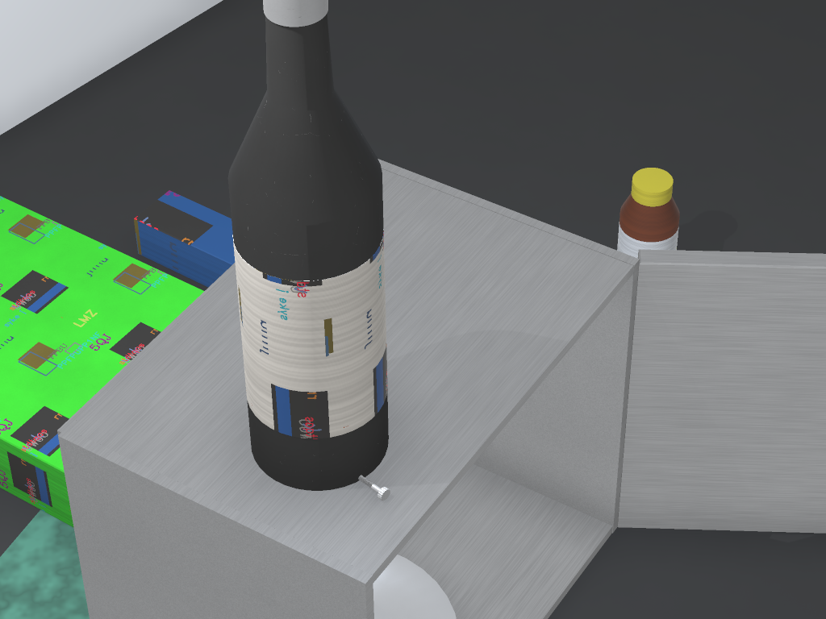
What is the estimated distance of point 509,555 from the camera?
1.409 meters

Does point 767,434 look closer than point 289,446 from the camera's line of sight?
No

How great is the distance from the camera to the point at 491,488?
1454 mm

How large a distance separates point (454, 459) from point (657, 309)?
0.210 metres

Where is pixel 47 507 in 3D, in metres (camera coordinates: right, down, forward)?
(-0.250, 0.135, 1.445)

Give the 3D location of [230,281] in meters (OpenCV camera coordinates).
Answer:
(-0.109, -0.017, 1.265)

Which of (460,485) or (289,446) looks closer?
(289,446)

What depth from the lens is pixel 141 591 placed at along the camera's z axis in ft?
4.001

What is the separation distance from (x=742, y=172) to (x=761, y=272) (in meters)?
0.463

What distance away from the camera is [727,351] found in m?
1.319

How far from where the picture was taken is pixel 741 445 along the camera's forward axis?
54.10 inches

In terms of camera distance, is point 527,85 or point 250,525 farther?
point 527,85

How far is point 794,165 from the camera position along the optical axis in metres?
1.731

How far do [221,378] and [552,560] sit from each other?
0.313 m

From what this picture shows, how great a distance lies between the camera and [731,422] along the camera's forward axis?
4.465 ft

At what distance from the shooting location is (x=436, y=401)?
1187 mm

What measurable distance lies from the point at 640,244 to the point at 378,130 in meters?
0.301

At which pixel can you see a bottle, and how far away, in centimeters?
(310, 267), 103.1 centimeters
